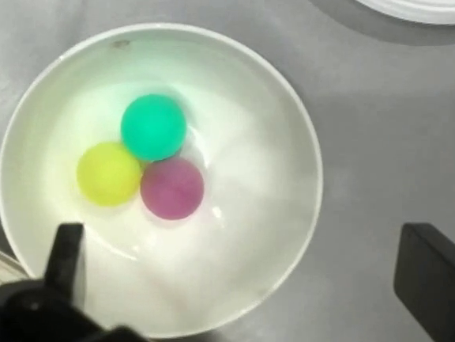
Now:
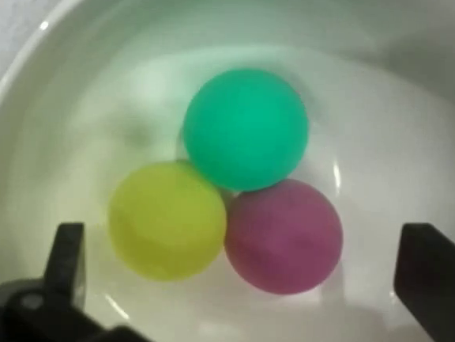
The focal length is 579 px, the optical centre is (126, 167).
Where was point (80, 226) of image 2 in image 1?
on the gripper
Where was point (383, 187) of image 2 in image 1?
[230, 164]
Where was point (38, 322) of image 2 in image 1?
on the gripper
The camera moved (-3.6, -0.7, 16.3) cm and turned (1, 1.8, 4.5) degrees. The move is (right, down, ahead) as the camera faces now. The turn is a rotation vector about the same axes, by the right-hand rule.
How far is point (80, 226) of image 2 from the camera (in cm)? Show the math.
Match in image 1: it moves with the camera, so can't triangulate
Estimated depth: about 15.1 cm
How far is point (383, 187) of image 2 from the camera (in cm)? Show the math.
Match in image 1: (230, 164)
Lens distortion: small
With the camera's turn undone = (230, 164) rotated by (-1, -1.8, -4.5) degrees = (211, 167)
Shift in x = 211 - 383 = -172 px
Pixels from centre = 211 - 126 = 85 px
Depth = (focal length * move right - pixels from centre * move ahead) / shift = (579 * (-3.6) - 85 * 16.3) / (-172) = (-2084.4 - 1385.5) / (-172) = -3469.9 / (-172) = 20.2 cm
